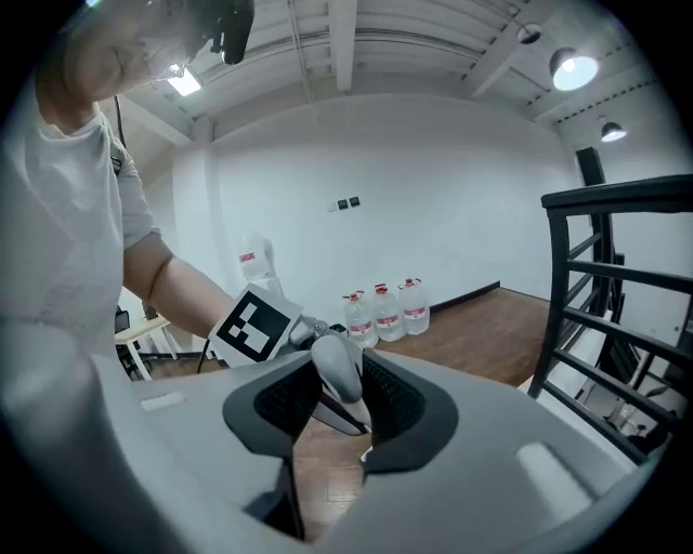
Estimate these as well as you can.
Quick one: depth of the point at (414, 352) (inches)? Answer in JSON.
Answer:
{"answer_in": 47.4}
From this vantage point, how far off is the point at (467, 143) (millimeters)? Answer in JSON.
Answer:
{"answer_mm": 1441}
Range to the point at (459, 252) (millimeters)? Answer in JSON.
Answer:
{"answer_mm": 1632}
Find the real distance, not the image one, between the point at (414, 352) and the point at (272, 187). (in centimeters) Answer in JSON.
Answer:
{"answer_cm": 204.5}
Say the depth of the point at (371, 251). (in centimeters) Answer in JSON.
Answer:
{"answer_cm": 162.5}
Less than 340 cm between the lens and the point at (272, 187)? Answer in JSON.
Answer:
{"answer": true}
